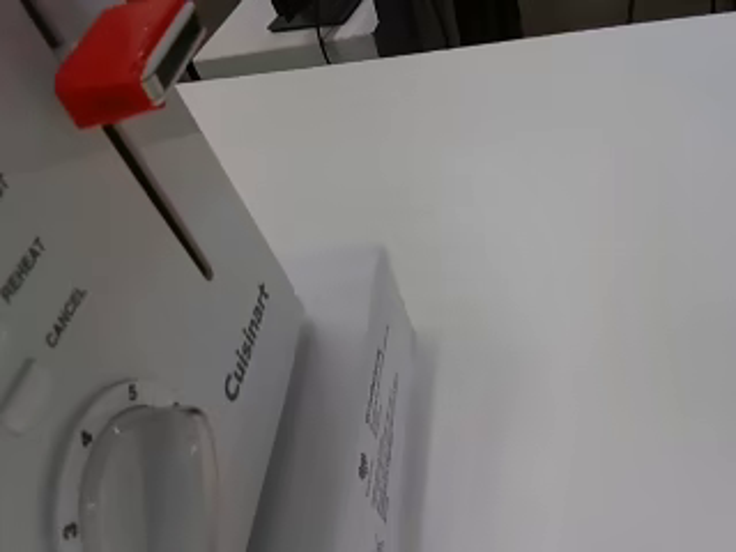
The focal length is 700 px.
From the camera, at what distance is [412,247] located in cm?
36.0

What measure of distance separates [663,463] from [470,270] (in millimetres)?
127

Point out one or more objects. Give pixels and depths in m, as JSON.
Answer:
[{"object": "round dial", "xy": [148, 477], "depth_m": 0.149}, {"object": "red lever", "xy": [125, 60], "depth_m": 0.139}]

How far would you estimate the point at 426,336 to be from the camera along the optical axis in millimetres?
315

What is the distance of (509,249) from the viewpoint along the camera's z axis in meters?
0.339

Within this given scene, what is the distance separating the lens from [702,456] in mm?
241

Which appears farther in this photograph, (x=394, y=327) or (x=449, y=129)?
(x=449, y=129)

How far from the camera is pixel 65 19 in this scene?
15.0 centimetres

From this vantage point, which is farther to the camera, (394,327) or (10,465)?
(394,327)

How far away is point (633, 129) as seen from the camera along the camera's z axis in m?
0.373

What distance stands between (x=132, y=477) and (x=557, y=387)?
0.592ft

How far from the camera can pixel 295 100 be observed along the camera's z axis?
499 mm

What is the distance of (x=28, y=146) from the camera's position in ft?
0.452

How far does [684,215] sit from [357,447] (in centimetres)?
19.4

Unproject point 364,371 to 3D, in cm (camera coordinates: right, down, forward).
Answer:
(-0.2, 3.3, 24.2)

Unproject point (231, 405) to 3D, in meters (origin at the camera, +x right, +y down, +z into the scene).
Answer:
(-0.040, 0.037, 0.198)

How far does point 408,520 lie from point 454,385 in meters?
0.061

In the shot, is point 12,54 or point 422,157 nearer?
point 12,54
